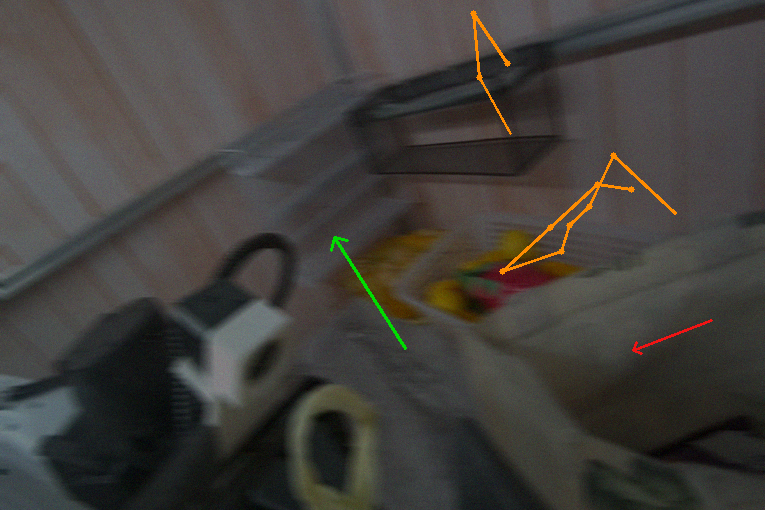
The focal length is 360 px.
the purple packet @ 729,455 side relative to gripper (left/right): right
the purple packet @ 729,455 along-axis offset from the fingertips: 14.0 cm
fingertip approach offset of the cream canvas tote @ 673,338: 17.8 cm
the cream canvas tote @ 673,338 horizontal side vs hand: right
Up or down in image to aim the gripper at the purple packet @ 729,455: down
